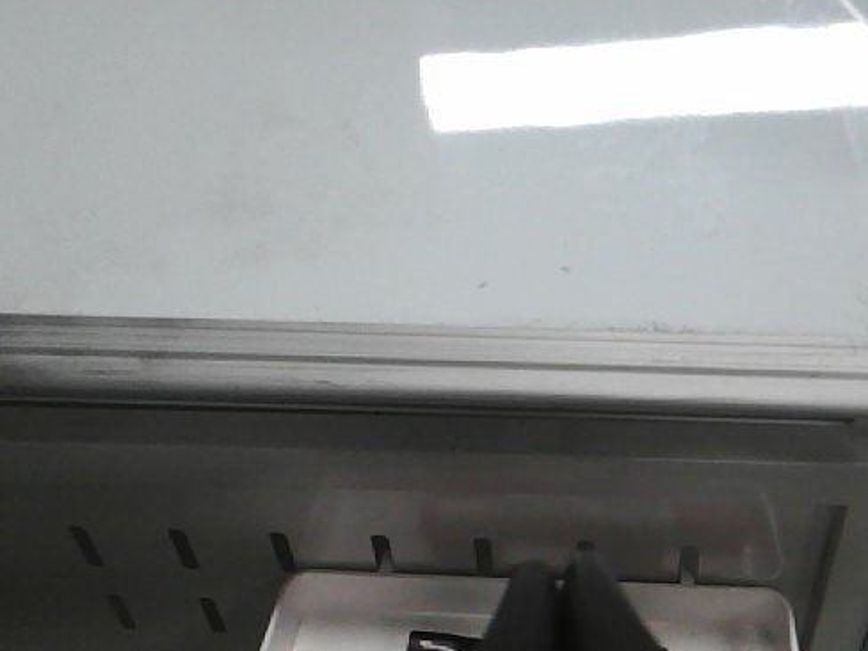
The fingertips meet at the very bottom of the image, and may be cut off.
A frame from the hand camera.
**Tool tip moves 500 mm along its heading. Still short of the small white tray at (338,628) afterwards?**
no

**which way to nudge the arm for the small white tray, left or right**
left

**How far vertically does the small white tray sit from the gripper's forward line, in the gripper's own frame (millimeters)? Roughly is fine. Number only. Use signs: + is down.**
+141

